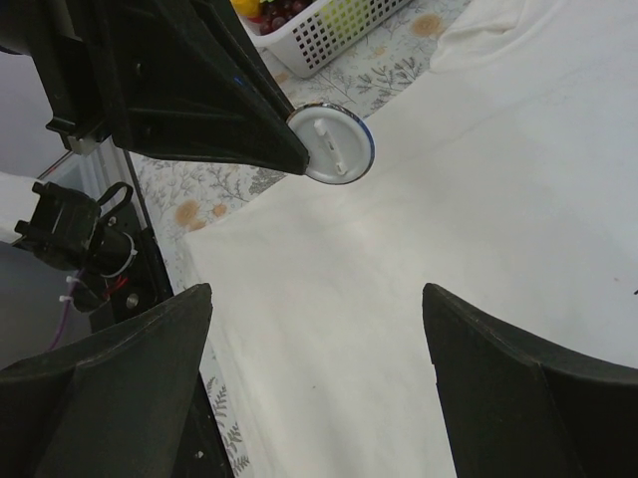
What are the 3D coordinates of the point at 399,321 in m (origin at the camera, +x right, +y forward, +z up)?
(0.075, 0.368, -0.073)

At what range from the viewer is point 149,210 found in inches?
22.42

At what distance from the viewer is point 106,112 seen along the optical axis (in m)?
0.16

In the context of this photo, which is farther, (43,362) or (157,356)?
(157,356)

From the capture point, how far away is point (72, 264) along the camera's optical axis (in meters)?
0.46

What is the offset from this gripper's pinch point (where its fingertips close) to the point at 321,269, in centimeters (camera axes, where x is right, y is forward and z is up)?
(0.4, 27.1, -0.9)

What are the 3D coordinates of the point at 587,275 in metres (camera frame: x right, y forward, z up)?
(0.225, 0.324, -0.027)

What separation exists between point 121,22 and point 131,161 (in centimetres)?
55.7

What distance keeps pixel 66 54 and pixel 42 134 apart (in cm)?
68.3

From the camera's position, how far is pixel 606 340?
0.30m

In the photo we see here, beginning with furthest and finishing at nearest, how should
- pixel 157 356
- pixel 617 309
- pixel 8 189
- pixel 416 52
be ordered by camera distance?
pixel 416 52
pixel 8 189
pixel 617 309
pixel 157 356

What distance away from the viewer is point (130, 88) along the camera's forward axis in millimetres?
156

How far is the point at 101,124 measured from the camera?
6.49 inches

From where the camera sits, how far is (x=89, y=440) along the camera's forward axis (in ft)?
0.23

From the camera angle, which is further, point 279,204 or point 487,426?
point 279,204

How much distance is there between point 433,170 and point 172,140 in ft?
1.01

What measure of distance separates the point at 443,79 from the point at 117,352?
477 millimetres

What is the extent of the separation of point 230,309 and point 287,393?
0.389ft

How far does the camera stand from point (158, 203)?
22.36 inches

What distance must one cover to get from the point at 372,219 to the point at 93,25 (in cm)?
32.1

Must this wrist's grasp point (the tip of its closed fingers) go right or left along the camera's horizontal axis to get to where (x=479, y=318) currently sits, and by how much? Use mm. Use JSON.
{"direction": "right", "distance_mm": 45}

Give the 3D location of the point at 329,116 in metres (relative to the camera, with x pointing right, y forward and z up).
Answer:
(0.004, 0.167, 0.055)

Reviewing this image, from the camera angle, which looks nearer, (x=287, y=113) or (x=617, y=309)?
(x=287, y=113)

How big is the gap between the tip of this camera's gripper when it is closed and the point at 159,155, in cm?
9.6

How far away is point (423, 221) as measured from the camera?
39.9 centimetres

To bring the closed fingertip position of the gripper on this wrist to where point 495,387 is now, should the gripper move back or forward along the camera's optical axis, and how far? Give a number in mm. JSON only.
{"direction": "back", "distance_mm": 62}

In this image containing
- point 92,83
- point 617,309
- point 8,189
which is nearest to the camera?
point 92,83
